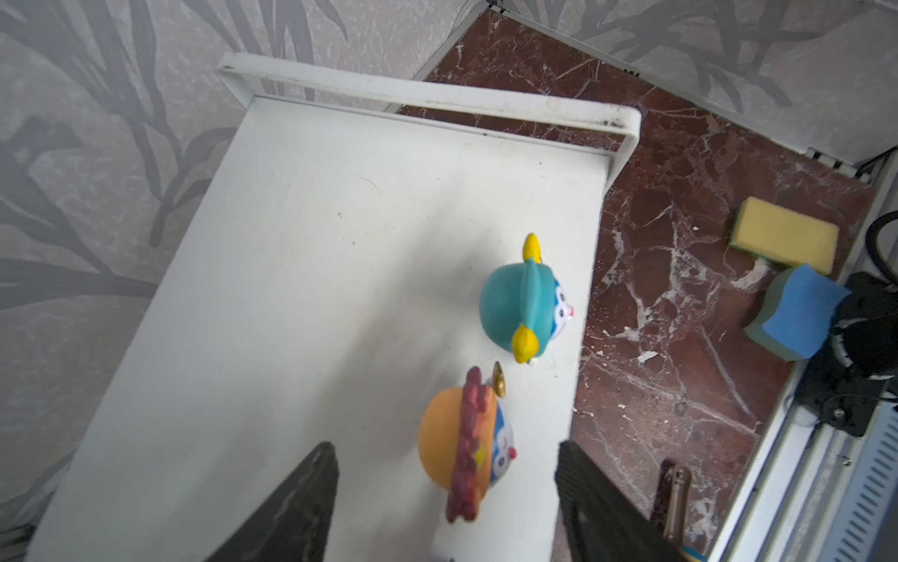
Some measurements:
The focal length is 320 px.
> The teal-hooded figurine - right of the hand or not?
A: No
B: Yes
B
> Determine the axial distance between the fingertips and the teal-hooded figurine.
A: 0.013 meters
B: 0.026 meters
A
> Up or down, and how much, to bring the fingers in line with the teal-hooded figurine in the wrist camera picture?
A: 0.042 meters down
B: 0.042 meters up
B
